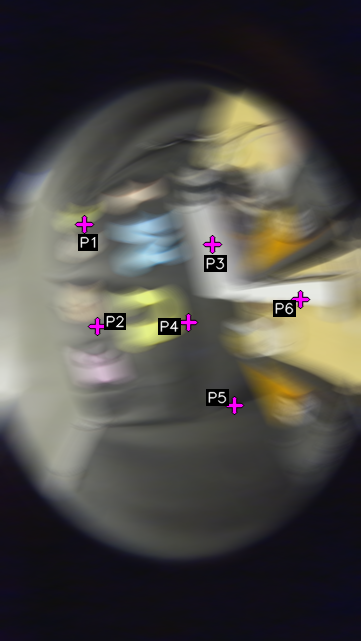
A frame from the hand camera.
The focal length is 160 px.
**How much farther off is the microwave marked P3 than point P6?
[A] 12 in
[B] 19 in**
A

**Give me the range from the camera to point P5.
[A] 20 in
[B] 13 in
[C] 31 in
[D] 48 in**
C

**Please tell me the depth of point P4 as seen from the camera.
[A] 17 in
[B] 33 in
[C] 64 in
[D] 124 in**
B

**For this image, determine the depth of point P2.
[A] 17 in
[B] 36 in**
B

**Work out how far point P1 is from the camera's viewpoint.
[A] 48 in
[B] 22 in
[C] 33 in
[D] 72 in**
C

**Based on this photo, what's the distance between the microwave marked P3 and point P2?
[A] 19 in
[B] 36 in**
B

